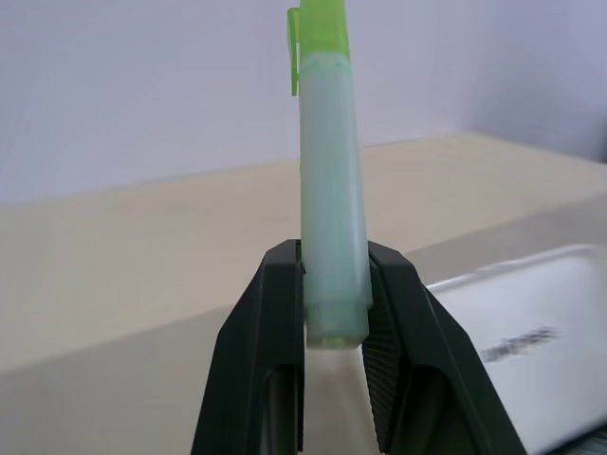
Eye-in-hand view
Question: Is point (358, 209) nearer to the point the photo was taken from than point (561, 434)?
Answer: Yes

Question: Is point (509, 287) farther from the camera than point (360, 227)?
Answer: Yes

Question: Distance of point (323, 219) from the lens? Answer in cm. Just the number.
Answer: 8.2

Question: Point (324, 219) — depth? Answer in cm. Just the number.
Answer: 8.2

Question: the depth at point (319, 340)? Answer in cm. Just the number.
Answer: 7.4

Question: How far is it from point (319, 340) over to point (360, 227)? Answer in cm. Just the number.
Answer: 2.6

